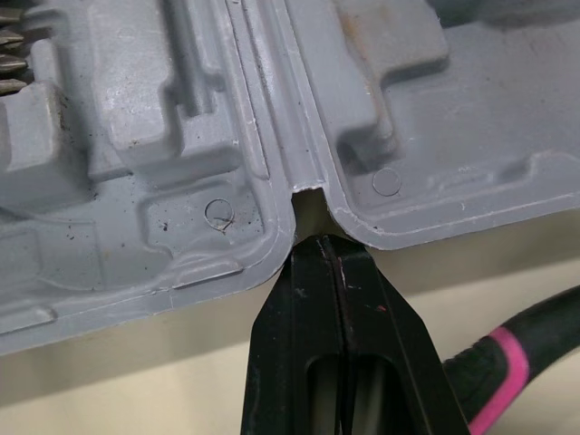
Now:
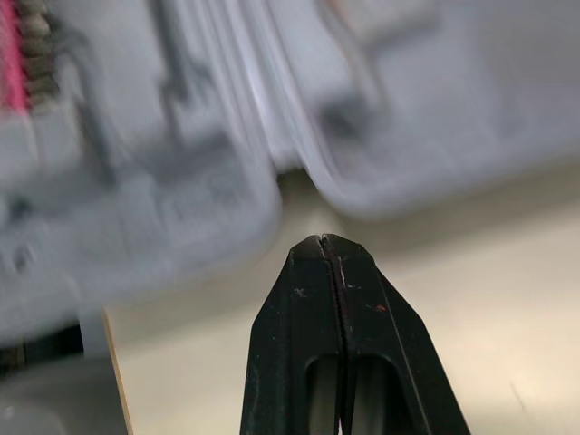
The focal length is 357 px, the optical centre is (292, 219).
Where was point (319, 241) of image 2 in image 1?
on the gripper
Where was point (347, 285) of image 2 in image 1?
on the gripper
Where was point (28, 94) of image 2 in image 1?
out of view
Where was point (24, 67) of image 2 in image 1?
out of view
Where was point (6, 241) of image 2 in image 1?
out of view
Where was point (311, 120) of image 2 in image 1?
moved
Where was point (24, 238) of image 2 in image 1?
out of view
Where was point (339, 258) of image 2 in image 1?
on the gripper
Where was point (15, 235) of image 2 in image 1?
out of view
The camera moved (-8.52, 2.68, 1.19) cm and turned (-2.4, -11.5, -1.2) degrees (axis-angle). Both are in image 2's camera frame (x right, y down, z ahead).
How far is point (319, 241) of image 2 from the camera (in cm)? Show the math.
Same point in image 1: it moves with the camera, so can't triangulate
Estimated depth ≈ 9.3 cm
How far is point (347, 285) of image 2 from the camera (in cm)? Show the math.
Same point in image 1: it moves with the camera, so can't triangulate
Estimated depth ≈ 7.0 cm
